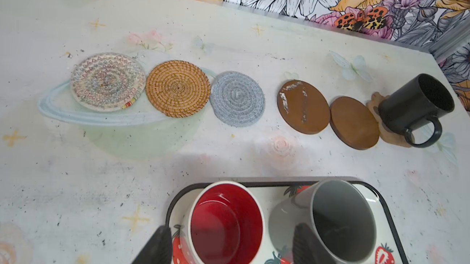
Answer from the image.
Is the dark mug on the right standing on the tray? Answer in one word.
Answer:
No
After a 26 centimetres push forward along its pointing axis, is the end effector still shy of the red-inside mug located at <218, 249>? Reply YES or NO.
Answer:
NO
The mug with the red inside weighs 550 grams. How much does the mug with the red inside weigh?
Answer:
The mug with the red inside weighs 550 grams.
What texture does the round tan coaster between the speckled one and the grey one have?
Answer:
It has a woven, braided texture that coils in rings.
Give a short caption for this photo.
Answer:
Mugs and round coasters on a table
